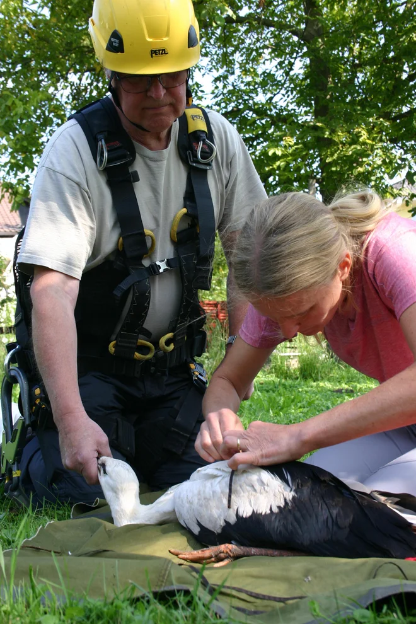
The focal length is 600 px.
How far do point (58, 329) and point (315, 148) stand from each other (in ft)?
26.3

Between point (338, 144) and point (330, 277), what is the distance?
800 cm

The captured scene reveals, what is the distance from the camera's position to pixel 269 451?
2.55 meters

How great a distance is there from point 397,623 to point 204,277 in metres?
2.41

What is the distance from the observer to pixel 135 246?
3.53m

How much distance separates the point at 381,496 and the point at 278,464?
53 cm

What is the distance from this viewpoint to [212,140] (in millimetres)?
3908

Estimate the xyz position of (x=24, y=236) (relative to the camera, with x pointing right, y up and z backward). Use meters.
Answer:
(-1.00, 0.41, -3.29)

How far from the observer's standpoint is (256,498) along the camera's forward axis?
2.59 m

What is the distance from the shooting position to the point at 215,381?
3.33 metres

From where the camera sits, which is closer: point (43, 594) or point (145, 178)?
point (43, 594)

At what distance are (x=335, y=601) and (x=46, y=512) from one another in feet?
6.82

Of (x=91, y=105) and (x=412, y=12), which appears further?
(x=412, y=12)

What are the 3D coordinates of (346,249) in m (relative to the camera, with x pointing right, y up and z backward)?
(0.62, 0.28, -2.67)

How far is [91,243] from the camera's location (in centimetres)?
346

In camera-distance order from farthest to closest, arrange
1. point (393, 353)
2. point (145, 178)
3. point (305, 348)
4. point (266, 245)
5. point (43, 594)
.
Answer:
point (305, 348) > point (145, 178) > point (393, 353) > point (266, 245) > point (43, 594)

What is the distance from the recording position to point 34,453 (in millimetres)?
3900

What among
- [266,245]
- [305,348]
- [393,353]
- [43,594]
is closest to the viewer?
[43,594]

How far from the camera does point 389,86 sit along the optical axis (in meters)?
10.6

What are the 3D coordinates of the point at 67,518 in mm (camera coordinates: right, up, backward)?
(-790, -1163, -3395)

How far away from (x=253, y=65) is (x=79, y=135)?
31.9ft

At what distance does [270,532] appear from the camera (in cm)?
251

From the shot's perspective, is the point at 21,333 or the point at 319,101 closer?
the point at 21,333
